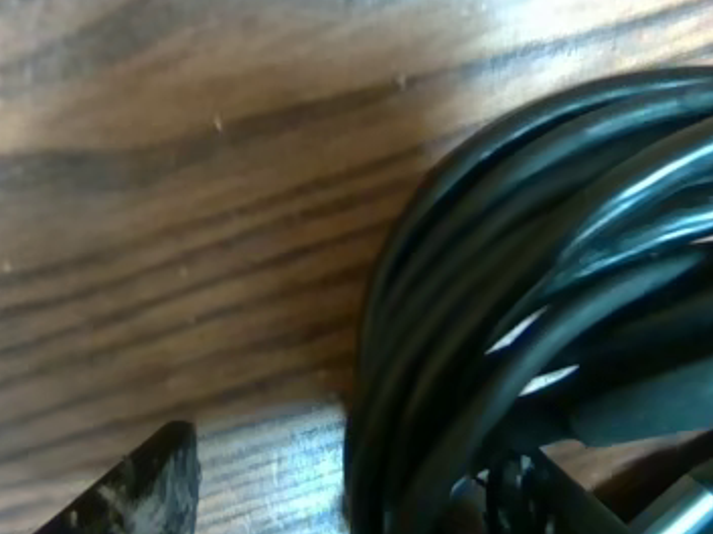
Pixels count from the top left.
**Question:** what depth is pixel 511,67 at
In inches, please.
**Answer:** 3.3

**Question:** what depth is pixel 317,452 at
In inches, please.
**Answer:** 4.0

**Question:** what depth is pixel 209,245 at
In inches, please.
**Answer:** 3.5

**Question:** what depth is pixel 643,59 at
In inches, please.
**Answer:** 3.4

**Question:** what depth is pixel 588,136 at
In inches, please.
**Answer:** 3.2

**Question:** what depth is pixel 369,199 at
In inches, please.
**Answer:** 3.5

